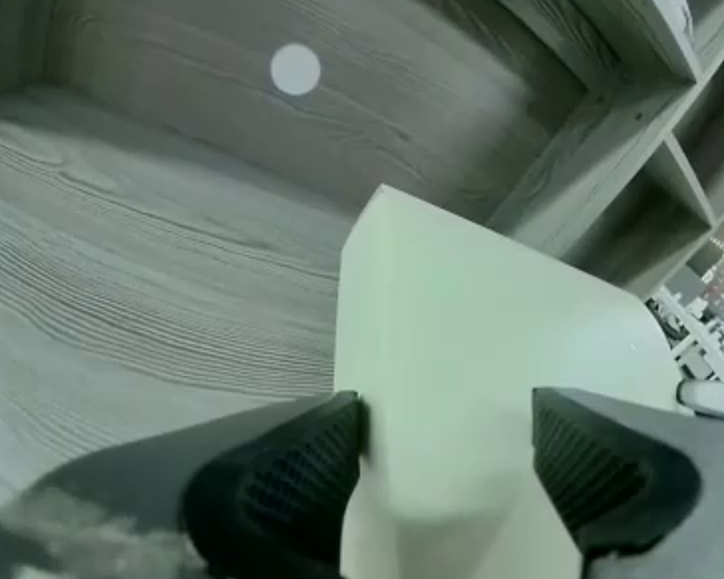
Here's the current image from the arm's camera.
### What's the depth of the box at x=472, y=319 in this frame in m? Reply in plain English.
From where the picture was taken, the box at x=472, y=319 is about 0.101m away.

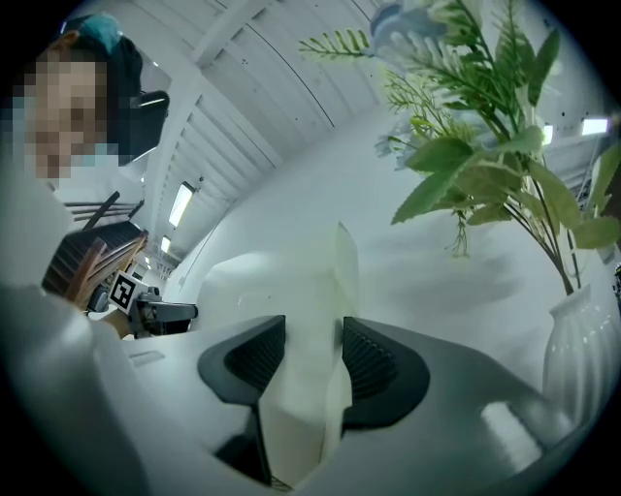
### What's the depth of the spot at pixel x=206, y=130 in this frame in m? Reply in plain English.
From where the picture was taken, the spot at pixel x=206, y=130 is about 1.140m away.

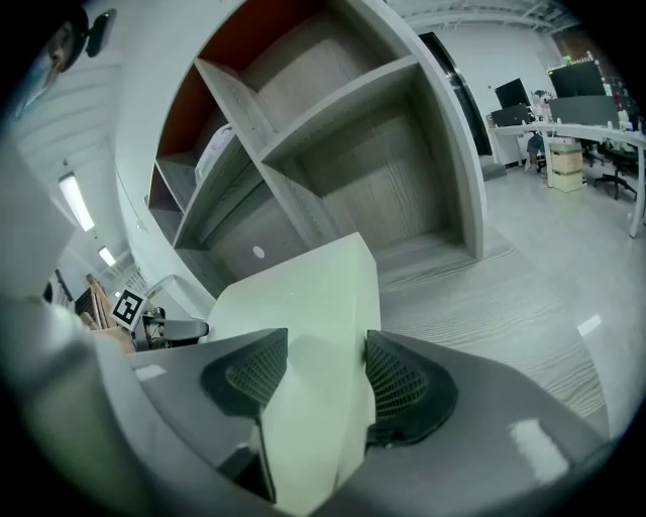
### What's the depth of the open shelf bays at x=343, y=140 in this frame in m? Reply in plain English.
From where the picture was taken, the open shelf bays at x=343, y=140 is about 0.257m away.

